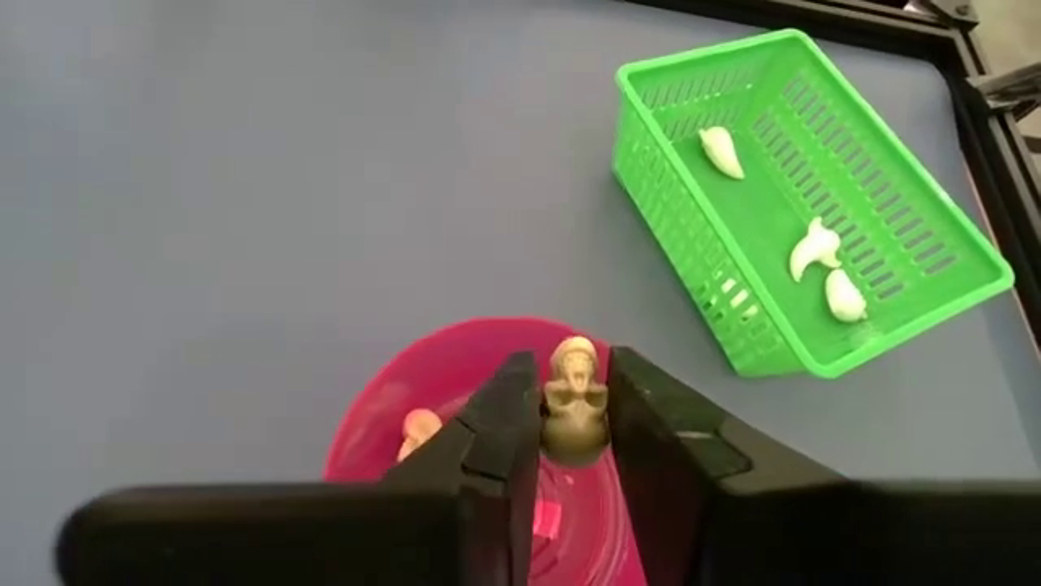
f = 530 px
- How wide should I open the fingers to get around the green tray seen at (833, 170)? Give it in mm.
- 115 millimeters
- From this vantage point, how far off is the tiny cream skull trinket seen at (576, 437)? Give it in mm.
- 98 millimeters
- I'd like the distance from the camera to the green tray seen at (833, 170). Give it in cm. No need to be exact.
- 26 centimeters
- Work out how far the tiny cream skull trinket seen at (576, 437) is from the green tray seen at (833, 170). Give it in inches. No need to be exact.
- 9 inches
